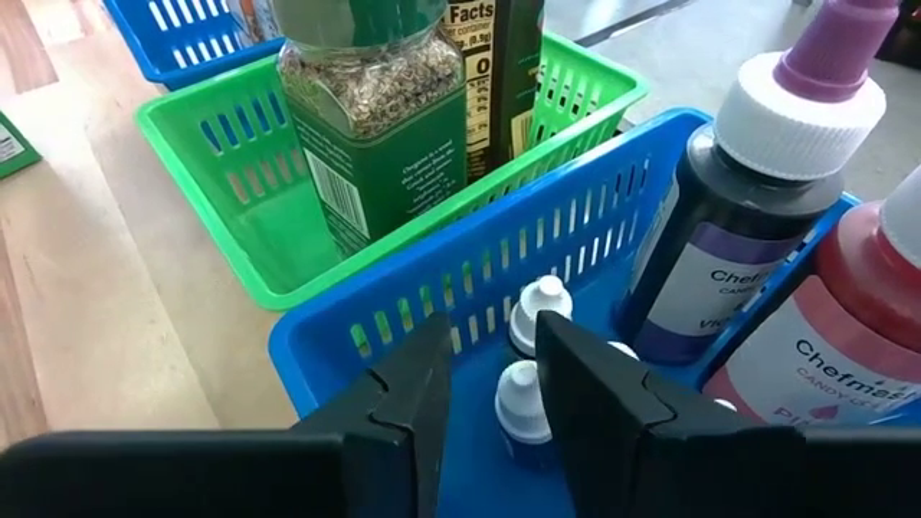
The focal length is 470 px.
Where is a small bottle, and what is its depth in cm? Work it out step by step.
Pixel: (756, 184)
Edges: (700, 129), (819, 215)
Apparent size = √((819 - 700)² + (215 - 129)²) = 147 px
True size ≈ 3.2 cm
Distance = focal length · true size / apparent size = 470 · 3.2 / 147 = 10.2 cm
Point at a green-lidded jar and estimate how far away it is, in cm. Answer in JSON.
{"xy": [369, 59], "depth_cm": 11.4}
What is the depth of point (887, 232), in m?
0.087
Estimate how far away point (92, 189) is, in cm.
22.3
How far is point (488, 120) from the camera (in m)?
0.174
